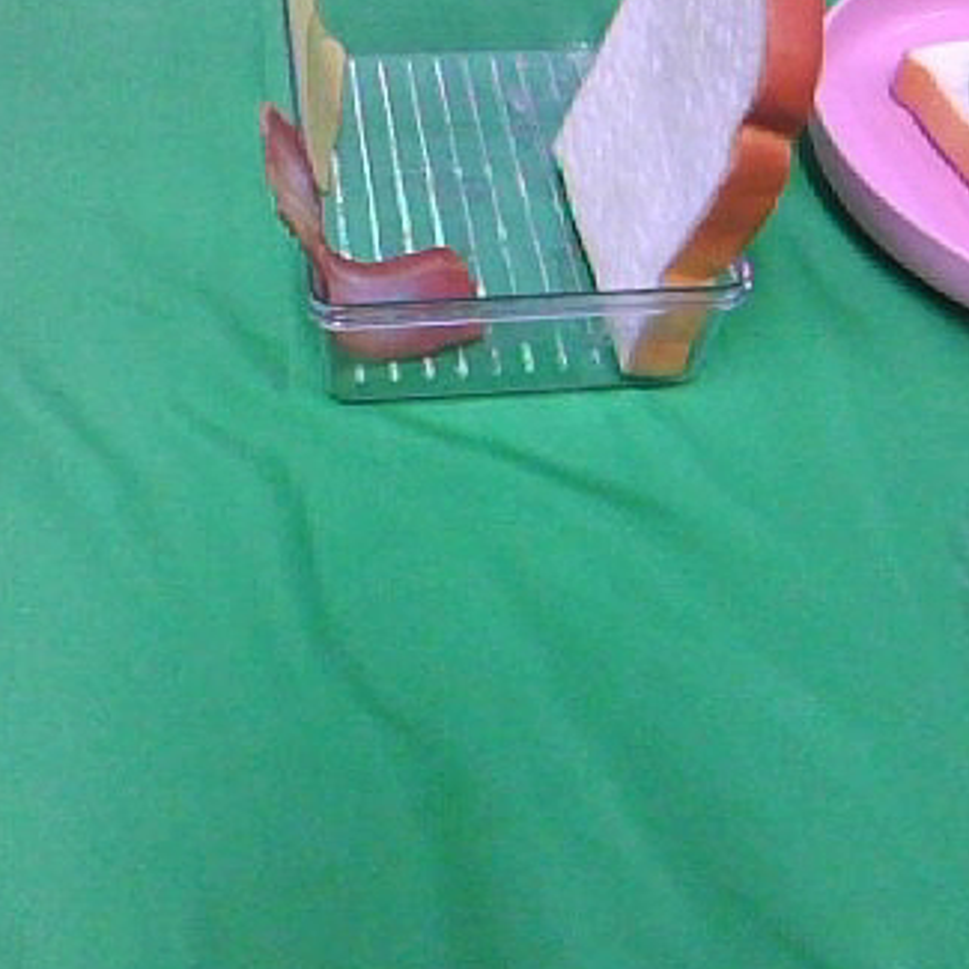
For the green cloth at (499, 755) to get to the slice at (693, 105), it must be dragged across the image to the right.
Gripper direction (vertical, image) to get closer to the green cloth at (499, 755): down.
